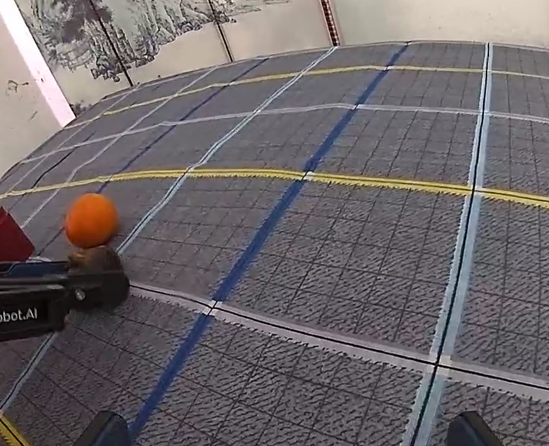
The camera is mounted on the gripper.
[request] the depth at the spot at [143, 321] in centimetres? Just the number.
[reply] 18.9
[request] If I drew a straight line from the spot at [68, 315] to the spot at [322, 340], how long would it be in centimetres? Just the number.
[reply] 15.9
[request] what depth is the spot at [322, 340] at
(in centimetres) Just the number.
[reply] 15.0
[request] Find the depth of the spot at [56, 323]. (in centimetres) Just the number.
[reply] 13.9
[request] I want to know how far the spot at [68, 315] is from the camera. (in centimetres) Just the number.
[reply] 21.6
[request] Tell me if the spot at [527, 127] is farther away than the spot at [350, 362].
[reply] Yep.
[request] What is the distance between the spot at [56, 323] and the spot at [436, 292], measured point to point in centimetres? Just the number.
[reply] 15.3
[request] Say the depth of the spot at [436, 292]. (in centimetres) Just the number.
[reply] 15.1
